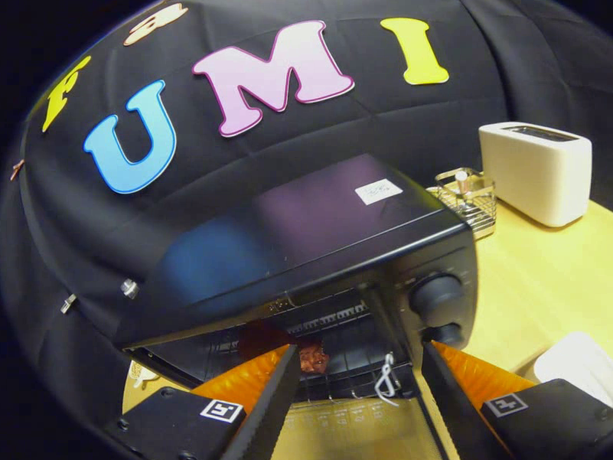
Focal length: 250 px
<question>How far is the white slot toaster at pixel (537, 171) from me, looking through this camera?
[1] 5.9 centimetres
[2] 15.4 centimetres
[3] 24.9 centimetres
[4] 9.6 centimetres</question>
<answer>3</answer>
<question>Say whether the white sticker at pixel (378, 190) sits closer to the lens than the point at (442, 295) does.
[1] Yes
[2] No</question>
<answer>2</answer>
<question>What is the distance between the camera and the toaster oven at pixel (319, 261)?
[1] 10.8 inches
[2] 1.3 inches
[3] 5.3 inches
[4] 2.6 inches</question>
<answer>3</answer>
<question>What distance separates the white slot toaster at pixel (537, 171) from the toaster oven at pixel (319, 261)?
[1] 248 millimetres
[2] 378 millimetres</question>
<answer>2</answer>
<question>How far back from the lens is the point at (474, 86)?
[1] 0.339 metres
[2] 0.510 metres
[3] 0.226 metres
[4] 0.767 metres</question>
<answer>2</answer>
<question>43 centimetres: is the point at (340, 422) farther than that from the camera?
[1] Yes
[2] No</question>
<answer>2</answer>
